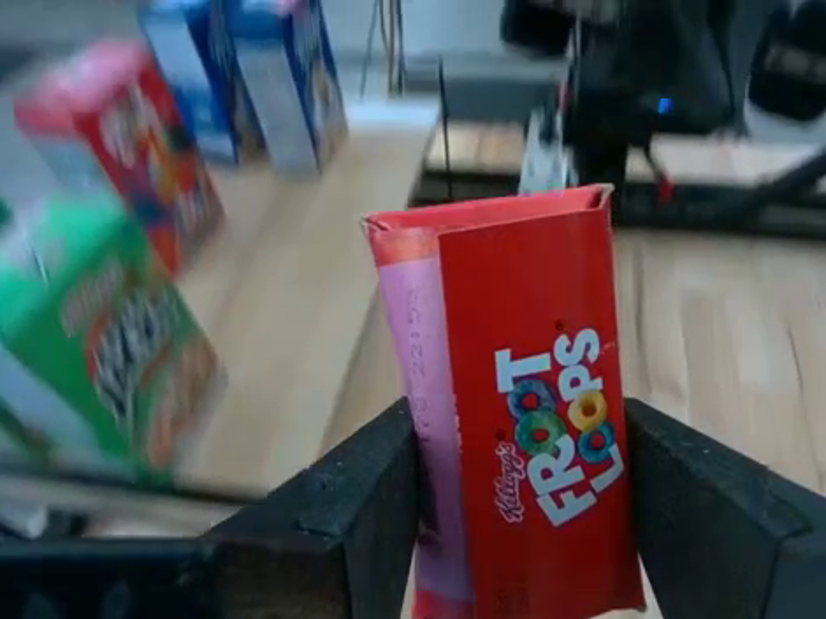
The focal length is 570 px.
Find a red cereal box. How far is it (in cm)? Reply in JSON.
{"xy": [99, 116], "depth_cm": 30.3}
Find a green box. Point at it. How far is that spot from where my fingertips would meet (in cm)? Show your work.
Where the fingertips would meet: at (521, 421), depth ≈ 11.0 cm
Green box: at (64, 324), depth ≈ 21.3 cm
Ahead = object depth − fingertip depth = 21.3 − 11.0 = 10.3 cm
Right of the fingertips ≈ -16.3 cm
Down from the fingertips ≈ -1.8 cm
Distance = √(ahead² + right² + down²) = √(10.3² + (-16.3)² + (-1.8)²) = 19.4 cm
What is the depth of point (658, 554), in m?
0.086
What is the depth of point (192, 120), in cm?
43.3
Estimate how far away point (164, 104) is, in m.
0.348
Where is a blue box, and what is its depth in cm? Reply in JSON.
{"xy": [278, 29], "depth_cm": 36.8}
